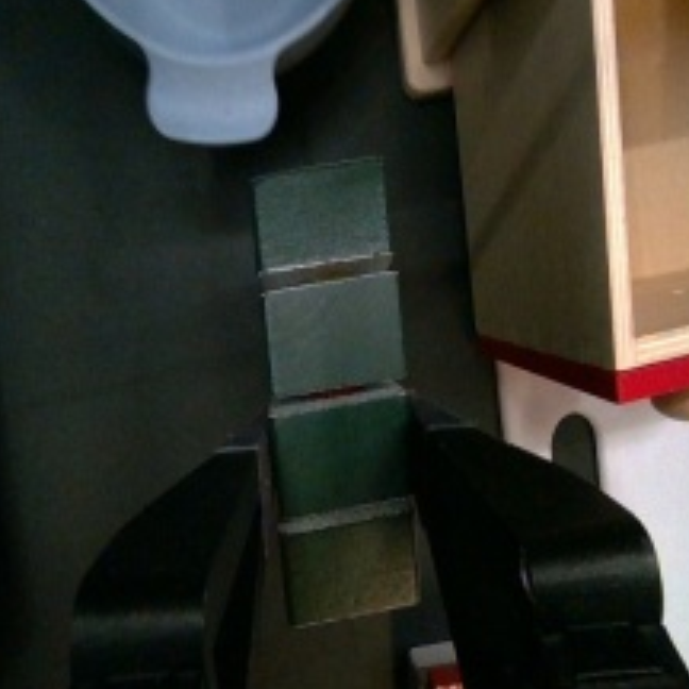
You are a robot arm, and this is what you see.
How far is the blue bowl at <215, 4> from me, looking through this camera? 19.0 cm
Less than 50 cm from the camera: is that where the spot at <244, 218> is? yes
Find the depth of the spot at <228, 170>. 19.5 cm
From where this photo was taken, how far away is the spot at <342, 687>? 20.9 cm
Estimate how far from the lens the spot at <674, 569> is. 22.4 cm
Depth reading at the spot at <81, 177>? 19.0 cm
